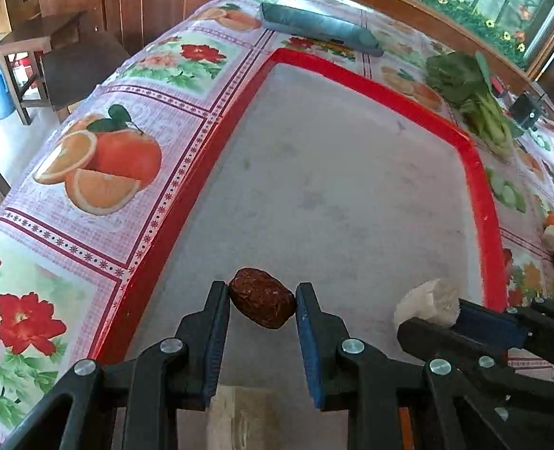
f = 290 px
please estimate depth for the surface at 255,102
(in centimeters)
21.1cm
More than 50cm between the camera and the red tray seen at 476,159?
no
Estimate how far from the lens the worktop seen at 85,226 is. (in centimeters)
13.1cm
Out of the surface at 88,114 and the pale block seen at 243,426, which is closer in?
the pale block seen at 243,426
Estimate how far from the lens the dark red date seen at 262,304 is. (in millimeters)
114mm
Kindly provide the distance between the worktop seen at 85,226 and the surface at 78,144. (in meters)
0.060m
